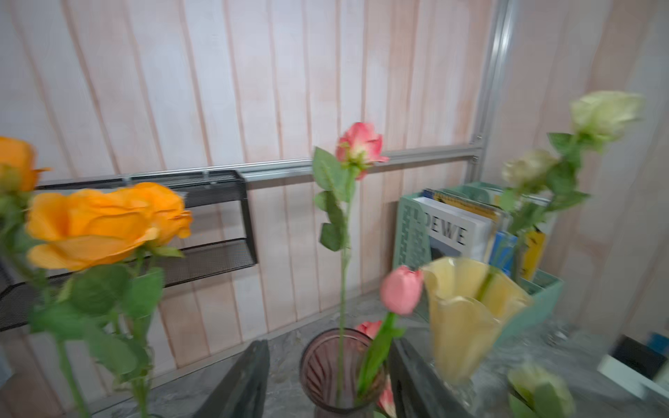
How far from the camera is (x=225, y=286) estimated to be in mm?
516

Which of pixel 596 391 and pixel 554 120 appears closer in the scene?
pixel 596 391

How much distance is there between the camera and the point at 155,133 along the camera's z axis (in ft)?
1.286

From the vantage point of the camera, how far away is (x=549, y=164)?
0.375m

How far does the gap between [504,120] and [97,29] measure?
2.968 ft

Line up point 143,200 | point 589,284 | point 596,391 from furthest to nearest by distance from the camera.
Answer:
point 589,284, point 596,391, point 143,200

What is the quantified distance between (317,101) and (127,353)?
469 millimetres

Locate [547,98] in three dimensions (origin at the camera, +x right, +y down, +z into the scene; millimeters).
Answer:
(552, -272, 591)

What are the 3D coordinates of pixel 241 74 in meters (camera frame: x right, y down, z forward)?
(-0.157, -0.236, 0.424)

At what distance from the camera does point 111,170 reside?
0.380 meters

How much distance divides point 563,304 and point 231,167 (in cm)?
86.5

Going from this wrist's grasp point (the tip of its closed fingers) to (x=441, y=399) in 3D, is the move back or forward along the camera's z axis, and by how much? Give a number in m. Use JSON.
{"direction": "back", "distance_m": 0.033}

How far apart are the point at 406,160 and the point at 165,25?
534mm

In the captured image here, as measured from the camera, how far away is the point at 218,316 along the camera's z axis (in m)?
0.527

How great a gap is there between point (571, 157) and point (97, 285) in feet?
1.884

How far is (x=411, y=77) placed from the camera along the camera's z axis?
572 mm

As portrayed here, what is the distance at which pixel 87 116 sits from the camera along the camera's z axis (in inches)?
13.82

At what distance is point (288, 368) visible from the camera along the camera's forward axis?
0.482m

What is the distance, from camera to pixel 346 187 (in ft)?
1.054

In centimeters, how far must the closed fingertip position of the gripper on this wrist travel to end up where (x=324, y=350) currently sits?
21.2

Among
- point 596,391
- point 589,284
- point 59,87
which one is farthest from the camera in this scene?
point 589,284

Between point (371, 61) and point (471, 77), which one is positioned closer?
point (371, 61)

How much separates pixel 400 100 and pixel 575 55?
402 mm

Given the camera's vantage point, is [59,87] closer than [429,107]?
Yes

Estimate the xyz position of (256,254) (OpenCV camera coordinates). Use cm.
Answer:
(-11.7, 6.2, 38.1)

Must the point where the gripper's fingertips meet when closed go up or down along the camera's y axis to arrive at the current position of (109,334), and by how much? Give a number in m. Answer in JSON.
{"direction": "down", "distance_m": 0.044}

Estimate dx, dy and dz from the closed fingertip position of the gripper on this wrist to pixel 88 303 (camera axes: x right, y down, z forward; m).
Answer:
(-0.190, 0.016, 0.090)
